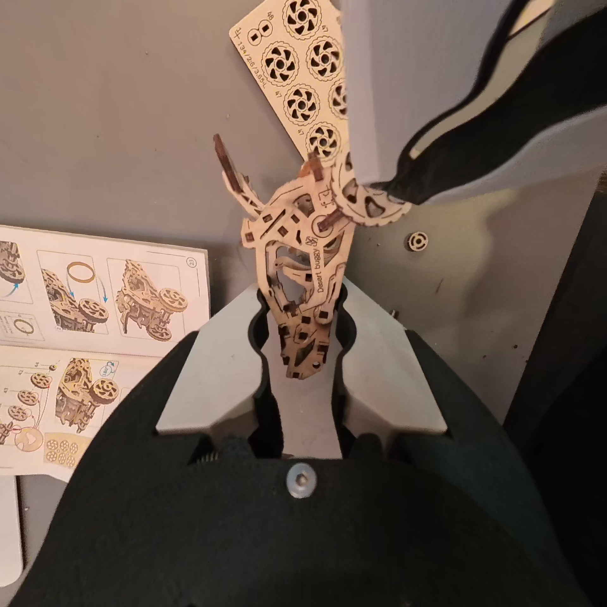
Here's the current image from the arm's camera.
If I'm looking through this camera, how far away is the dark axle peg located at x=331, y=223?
0.106 m or so.
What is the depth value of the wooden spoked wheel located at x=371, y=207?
Its depth is about 0.092 m.
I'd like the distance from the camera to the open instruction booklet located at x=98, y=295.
Roughly 0.163 m.
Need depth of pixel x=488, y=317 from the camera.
Roughly 0.188 m.
